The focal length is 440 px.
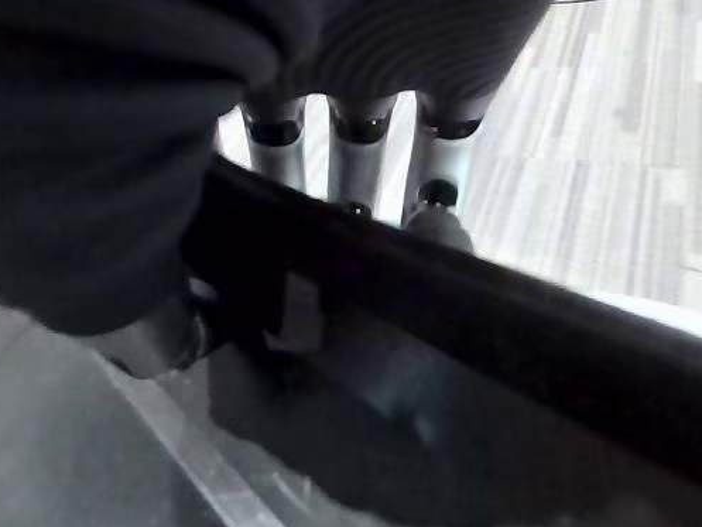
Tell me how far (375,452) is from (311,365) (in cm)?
2.3

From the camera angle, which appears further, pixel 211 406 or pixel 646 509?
pixel 211 406

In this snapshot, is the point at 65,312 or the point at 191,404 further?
the point at 191,404

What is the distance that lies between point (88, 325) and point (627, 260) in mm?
755

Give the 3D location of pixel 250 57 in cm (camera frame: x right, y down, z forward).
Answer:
(-1.4, -2.9, 6.2)

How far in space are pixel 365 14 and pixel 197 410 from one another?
0.295ft

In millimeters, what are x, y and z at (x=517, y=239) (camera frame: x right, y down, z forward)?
(262, -38, 745)

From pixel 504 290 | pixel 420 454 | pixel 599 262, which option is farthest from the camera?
pixel 599 262

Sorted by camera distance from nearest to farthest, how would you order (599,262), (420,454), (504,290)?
(504,290) → (420,454) → (599,262)

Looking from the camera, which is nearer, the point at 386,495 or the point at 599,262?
the point at 386,495

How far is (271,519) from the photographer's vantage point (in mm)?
97

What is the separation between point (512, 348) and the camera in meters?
0.069

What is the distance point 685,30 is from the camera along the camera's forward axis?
948mm

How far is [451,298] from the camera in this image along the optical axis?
0.071 meters

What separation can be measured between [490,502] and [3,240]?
9.2cm

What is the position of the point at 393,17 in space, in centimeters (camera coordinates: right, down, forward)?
(0.7, -4.2, 7.7)

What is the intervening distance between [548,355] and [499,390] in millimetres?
13

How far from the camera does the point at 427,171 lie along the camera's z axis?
122 millimetres

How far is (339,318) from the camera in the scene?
0.284 feet

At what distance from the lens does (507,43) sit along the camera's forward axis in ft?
0.280

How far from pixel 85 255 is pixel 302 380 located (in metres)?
0.054

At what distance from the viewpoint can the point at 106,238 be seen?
6.1 centimetres

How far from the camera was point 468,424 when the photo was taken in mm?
84
